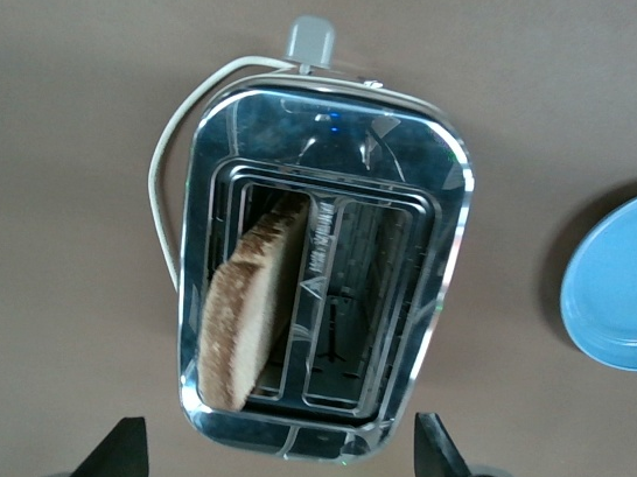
closest to fingertips between the toaster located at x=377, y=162 and the plate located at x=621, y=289: toaster
finger-to-slice gap (cm): 7.6
